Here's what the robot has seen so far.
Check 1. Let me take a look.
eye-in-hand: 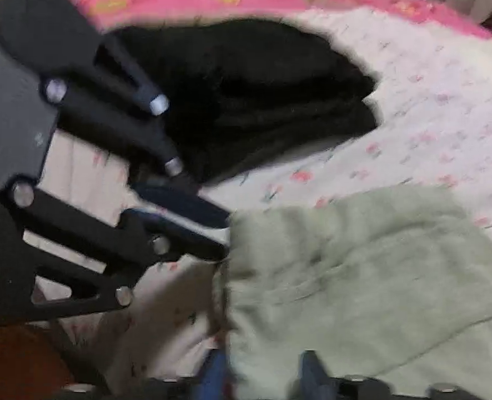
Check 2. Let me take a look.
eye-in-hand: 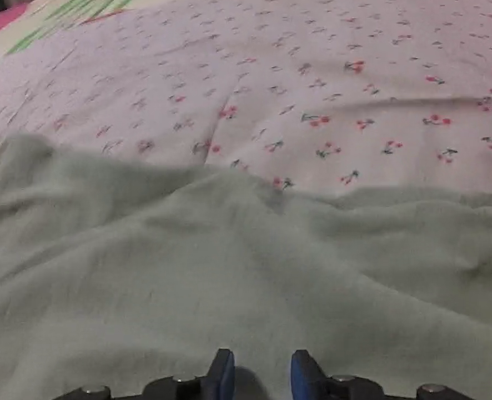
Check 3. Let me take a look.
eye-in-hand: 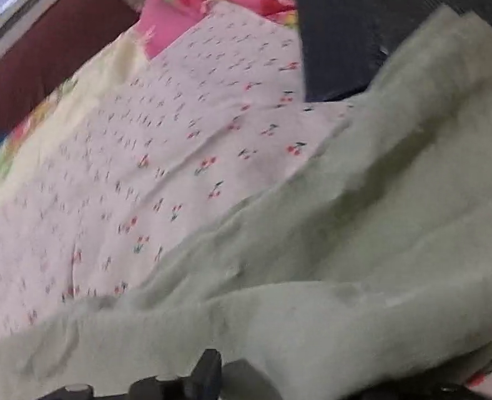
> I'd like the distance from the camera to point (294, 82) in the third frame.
Looking through the camera, point (294, 82) in the third frame is about 33.8cm away.
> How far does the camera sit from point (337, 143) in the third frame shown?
Looking through the camera, point (337, 143) in the third frame shown is about 19.9cm away.
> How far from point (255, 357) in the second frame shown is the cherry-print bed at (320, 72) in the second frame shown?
The segment joining the cherry-print bed at (320, 72) in the second frame shown and point (255, 357) in the second frame shown has a length of 25.2cm.
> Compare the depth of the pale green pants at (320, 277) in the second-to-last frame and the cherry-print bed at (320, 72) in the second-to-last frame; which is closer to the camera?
For the pale green pants at (320, 277) in the second-to-last frame versus the cherry-print bed at (320, 72) in the second-to-last frame, closer to the camera is the pale green pants.
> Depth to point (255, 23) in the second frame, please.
The camera sees point (255, 23) in the second frame at a depth of 46.2cm.
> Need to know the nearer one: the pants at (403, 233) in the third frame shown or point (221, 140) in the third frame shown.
Of the two, the pants at (403, 233) in the third frame shown and point (221, 140) in the third frame shown, the one nearest the camera is the pants at (403, 233) in the third frame shown.
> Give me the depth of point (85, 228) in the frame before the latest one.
Relative to the camera, point (85, 228) in the frame before the latest one sits at a depth of 25.3cm.
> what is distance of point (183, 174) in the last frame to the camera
Looking through the camera, point (183, 174) in the last frame is about 32.0cm away.
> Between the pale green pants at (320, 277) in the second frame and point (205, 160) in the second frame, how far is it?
A straight line from point (205, 160) in the second frame to the pale green pants at (320, 277) in the second frame would be 13.3cm long.
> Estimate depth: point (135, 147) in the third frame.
The z-distance from the camera to point (135, 147) in the third frame is 45.3cm.
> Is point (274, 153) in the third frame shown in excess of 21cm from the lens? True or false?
true
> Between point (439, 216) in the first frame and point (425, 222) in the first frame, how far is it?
A straight line from point (425, 222) in the first frame to point (439, 216) in the first frame would be 1.2cm long.
